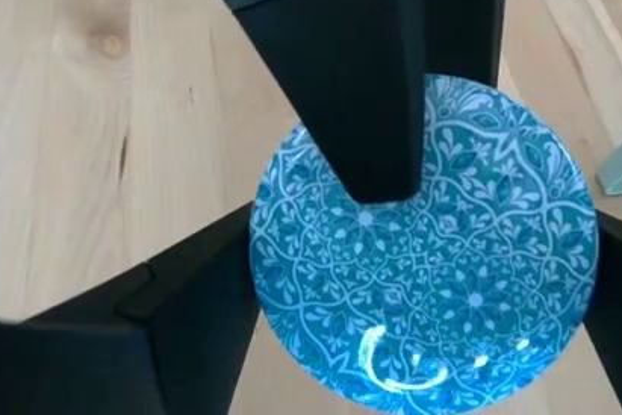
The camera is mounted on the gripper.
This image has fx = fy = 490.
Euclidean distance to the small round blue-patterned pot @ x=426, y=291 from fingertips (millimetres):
24
